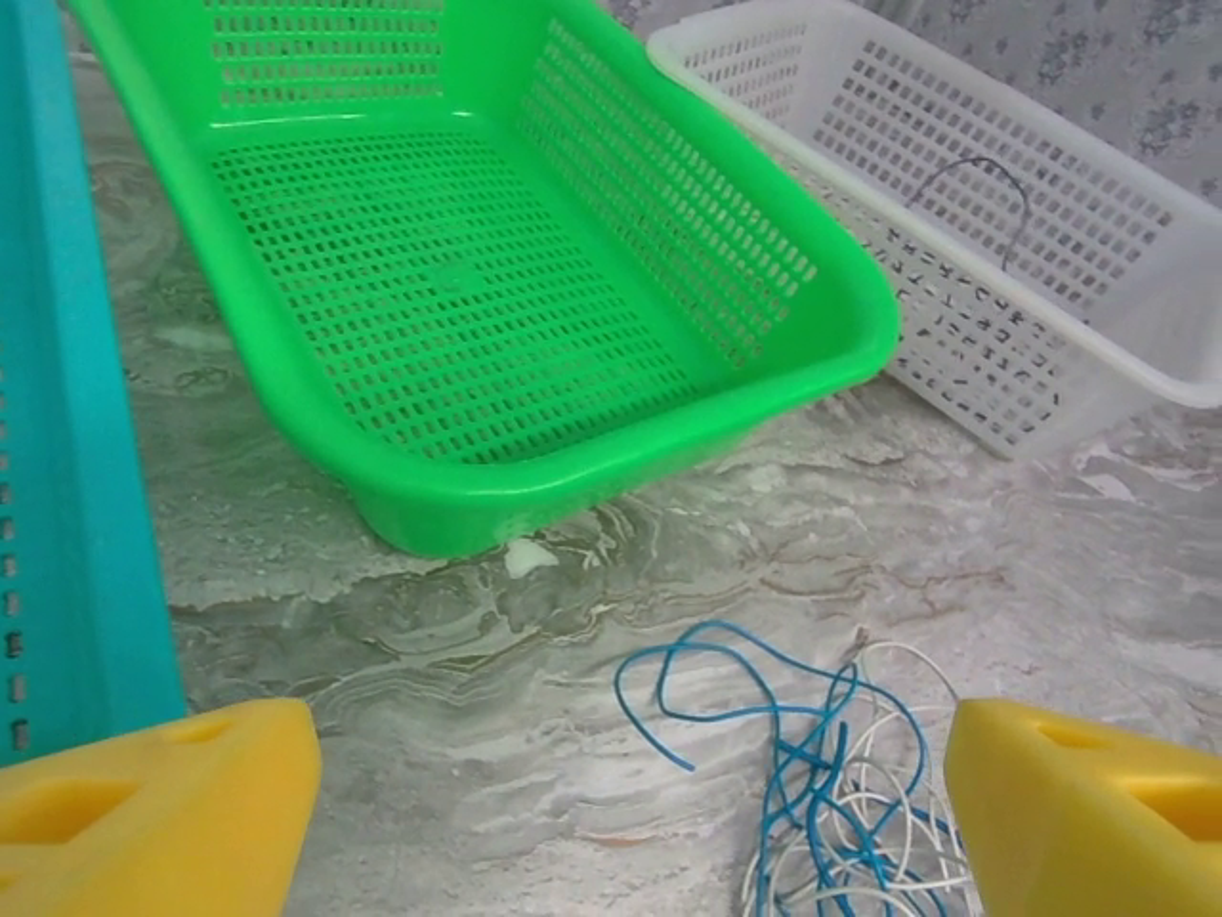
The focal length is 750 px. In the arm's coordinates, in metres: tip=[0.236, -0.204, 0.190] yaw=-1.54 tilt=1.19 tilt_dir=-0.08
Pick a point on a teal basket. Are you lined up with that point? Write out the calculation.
Teal basket: pixel (117, 650)
Where the gripper would land, going straight down: below the picture
Gap right in the picture: about -0.087 m
Gap up in the picture: about 0.034 m
Picture right, in the arm's axes = (cos(yaw), sin(yaw)) = (cos(-1.54), sin(-1.54)) = (0.031, -1.000)
Picture up, in the arm's axes = (-sin(yaw), cos(yaw)) = (1.000, 0.031)
Move = gap right * picture right + gap up * picture up = -0.087 * (0.031, -1.000) + 0.034 * (1.000, 0.031) = (0.031, 0.088) m
Target = tip + move = (0.236, -0.204) + (0.031, 0.088) = (0.267, -0.116) m
Length of the move = sqrt(0.031^2 + 0.088^2) = 0.093 m
Lined up (within 0.02 m)? 0.093 >= 0.02, so no
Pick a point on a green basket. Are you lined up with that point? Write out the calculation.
Green basket: pixel (516, 281)
Where the gripper would land, going straight down: below the picture
Gap right in the picture: about -0.020 m
Gap up in the picture: about 0.308 m
Picture right, in the arm's axes = (cos(yaw), sin(yaw)) = (cos(-1.54), sin(-1.54)) = (0.031, -1.000)
Picture up, in the arm's axes = (-sin(yaw), cos(yaw)) = (1.000, 0.031)
Move = gap right * picture right + gap up * picture up = -0.020 * (0.031, -1.000) + 0.308 * (1.000, 0.031) = (0.307, 0.030) m
Target = tip + move = (0.236, -0.204) + (0.307, 0.030) = (0.543, -0.174) m
Length of the move = sqrt(0.307^2 + 0.030^2) = 0.308 m
Lined up (within 0.02 m)? 0.308 >= 0.02, so no
